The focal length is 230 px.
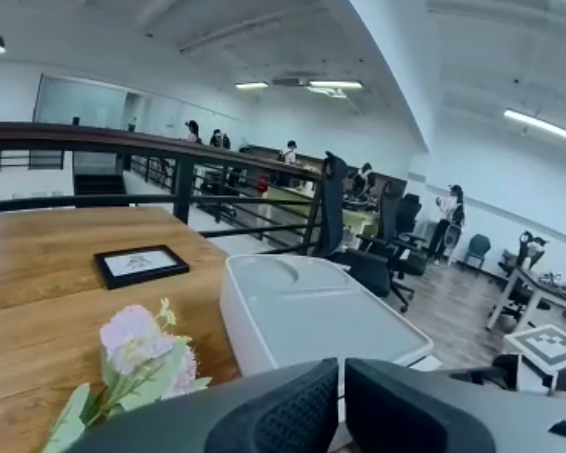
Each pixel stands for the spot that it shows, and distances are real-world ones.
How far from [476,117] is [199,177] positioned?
5.215 meters

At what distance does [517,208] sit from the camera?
121.03 inches

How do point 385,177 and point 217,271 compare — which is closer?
point 217,271

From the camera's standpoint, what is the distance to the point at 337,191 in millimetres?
1498

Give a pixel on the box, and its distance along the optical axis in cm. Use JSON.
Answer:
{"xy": [306, 315], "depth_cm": 25.2}

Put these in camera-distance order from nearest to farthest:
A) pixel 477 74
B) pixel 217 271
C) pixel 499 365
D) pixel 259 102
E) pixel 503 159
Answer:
pixel 499 365 → pixel 217 271 → pixel 477 74 → pixel 503 159 → pixel 259 102

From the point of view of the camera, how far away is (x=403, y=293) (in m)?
2.230

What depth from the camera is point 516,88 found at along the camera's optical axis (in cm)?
224.9

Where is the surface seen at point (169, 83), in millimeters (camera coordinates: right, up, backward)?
(-2606, 3140, -4821)

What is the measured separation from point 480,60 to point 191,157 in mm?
4021

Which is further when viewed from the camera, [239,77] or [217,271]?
[239,77]

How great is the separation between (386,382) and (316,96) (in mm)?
6196

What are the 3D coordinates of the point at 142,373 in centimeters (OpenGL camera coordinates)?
(-10.3, -9.7, -13.9)

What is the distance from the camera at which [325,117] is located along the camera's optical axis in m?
5.241

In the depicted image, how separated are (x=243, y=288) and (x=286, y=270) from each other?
0.293 feet

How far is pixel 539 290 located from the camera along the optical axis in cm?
97.8

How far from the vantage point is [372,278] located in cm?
139.6

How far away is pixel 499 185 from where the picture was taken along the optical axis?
3.301 meters
